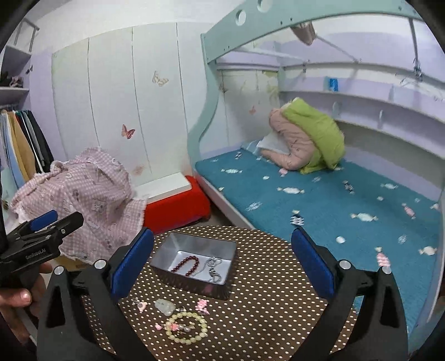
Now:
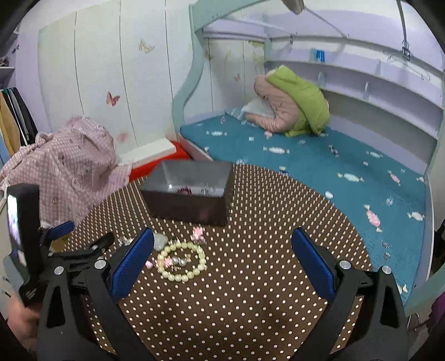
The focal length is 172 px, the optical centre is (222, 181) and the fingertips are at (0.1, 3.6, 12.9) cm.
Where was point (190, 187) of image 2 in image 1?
[197, 256]
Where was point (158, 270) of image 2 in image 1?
[166, 332]
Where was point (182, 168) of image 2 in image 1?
[190, 240]
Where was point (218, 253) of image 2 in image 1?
[218, 323]
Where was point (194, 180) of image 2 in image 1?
[201, 250]
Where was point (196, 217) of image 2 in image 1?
[201, 291]
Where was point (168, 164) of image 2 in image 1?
[177, 237]
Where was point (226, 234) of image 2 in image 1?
[227, 307]
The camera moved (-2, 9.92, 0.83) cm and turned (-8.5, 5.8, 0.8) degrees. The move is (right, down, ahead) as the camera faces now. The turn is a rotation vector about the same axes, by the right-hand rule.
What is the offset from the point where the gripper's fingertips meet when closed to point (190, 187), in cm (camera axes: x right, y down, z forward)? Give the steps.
Match in image 1: (197, 256)
Lens distortion: too large to triangulate
Depth by eye ≈ 35.7 cm
Right of the camera ≈ -6.8 cm
Down from the camera ≈ 1.3 cm
From the fingertips = (right, down, depth) - fingertips = (-6.8, 1.3, 35.7) - (0.1, 3.6, 12.9) = (-6.9, -2.3, 22.8) cm
Is that point where the fingertips would close? no
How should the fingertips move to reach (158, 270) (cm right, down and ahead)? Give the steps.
Match in image 1: (166, 332)
Lens distortion: too large to triangulate
Depth by eye ≈ 20.1 cm
Right of the camera ≈ -8.8 cm
Down from the camera ≈ 12.3 cm
From the fingertips = (right, down, depth) - fingertips = (-8.8, 12.3, 20.1) - (0.1, 3.6, 12.9) = (-8.9, 8.7, 7.2) cm
Is that point where the fingertips would close? no
